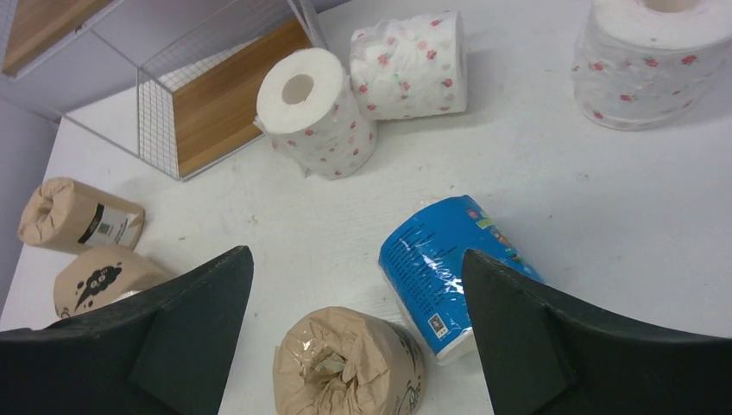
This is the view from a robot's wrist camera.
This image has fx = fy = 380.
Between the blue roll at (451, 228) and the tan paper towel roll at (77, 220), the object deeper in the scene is the tan paper towel roll.
